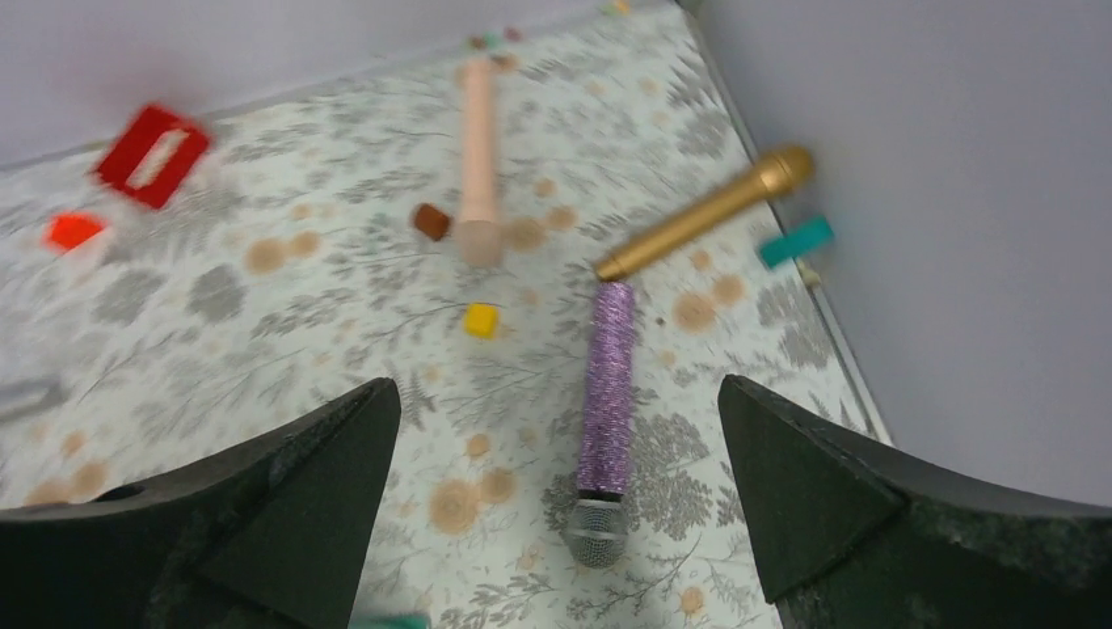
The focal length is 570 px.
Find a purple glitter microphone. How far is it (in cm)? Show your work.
Position in the image: (592, 536)
Edges: (592, 567), (617, 283)
Size in the image = √((617 − 592)² + (567 − 283)²) = 285 px
True size ≈ 23.8 cm
Depth = focal length × true size / size in the image = 570 × 23.8 / 285 = 47.6 cm
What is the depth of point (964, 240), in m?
0.40
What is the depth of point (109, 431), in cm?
52.0
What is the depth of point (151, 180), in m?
0.57
